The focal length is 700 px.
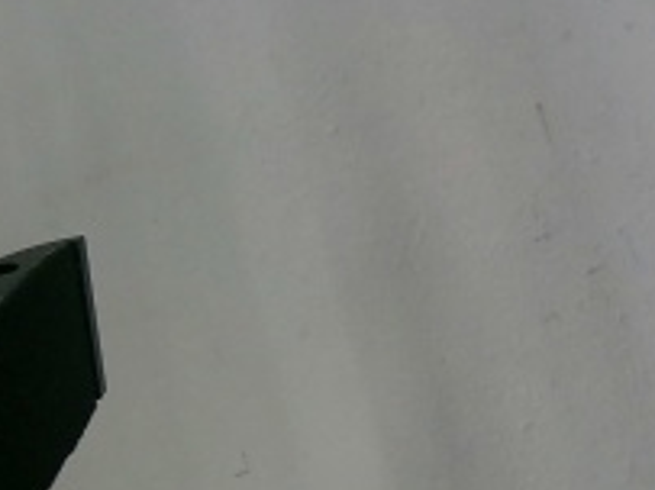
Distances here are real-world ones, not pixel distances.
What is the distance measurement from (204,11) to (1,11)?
7.3 centimetres

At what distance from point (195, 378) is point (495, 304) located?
106 millimetres

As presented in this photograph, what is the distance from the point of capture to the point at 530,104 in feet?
0.789

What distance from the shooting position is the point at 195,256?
9.65 inches

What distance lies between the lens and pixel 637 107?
0.783ft

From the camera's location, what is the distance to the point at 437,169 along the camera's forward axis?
0.242 metres

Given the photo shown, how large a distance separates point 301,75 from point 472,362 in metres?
0.116

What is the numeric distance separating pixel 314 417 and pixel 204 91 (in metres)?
0.119

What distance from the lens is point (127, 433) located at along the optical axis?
24.6 centimetres

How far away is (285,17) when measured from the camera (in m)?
0.244

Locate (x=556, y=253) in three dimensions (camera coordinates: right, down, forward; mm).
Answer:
(79, 3, 240)

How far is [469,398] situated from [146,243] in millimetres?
123

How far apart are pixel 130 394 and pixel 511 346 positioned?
0.132 metres

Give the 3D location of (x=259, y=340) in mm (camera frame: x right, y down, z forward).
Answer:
(-23, 33, 244)

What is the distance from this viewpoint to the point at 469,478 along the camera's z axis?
241 mm

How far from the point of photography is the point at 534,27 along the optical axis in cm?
24.0

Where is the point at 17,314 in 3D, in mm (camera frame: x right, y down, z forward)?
(-35, 8, 81)

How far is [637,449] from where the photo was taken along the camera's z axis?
0.238 m
